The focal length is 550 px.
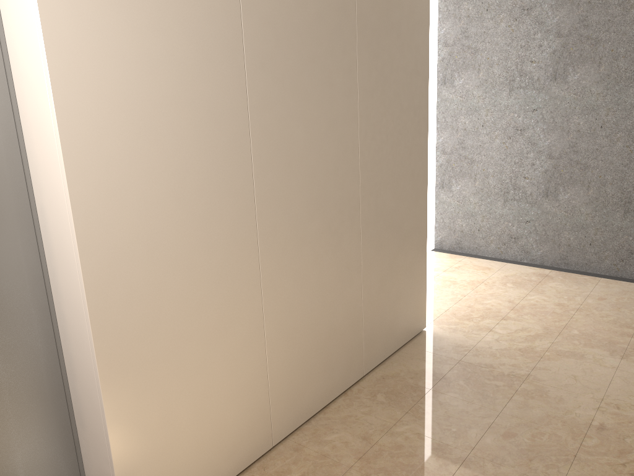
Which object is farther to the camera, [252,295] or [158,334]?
[252,295]

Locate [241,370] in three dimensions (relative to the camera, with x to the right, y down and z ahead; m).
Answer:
(-0.33, 0.58, 2.40)

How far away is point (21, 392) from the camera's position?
6.02 ft

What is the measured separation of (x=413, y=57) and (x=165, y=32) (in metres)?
1.77

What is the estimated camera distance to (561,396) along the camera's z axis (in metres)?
2.97

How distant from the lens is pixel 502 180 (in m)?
5.10

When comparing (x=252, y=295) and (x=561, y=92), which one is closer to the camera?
(x=252, y=295)

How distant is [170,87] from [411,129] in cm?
177

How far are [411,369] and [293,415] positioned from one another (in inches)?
35.5

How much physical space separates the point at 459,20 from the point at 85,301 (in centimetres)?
440

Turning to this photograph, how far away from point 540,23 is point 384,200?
259cm

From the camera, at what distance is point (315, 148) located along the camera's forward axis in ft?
8.53

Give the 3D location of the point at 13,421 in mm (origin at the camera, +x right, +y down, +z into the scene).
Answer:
(-1004, 605, 1815)

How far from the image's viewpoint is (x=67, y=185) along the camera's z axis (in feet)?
5.46

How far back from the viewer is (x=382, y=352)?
3391mm

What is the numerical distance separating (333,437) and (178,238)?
4.40 feet

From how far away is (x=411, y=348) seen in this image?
11.8 feet

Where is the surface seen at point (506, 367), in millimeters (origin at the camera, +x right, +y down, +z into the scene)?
(1135, 778, 3294)

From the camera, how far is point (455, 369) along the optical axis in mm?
3306

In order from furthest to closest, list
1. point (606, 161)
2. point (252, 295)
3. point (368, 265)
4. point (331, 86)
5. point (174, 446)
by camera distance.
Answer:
1. point (606, 161)
2. point (368, 265)
3. point (331, 86)
4. point (252, 295)
5. point (174, 446)

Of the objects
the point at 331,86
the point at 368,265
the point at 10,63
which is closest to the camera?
the point at 10,63

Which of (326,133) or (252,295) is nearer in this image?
(252,295)

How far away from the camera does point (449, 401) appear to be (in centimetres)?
297
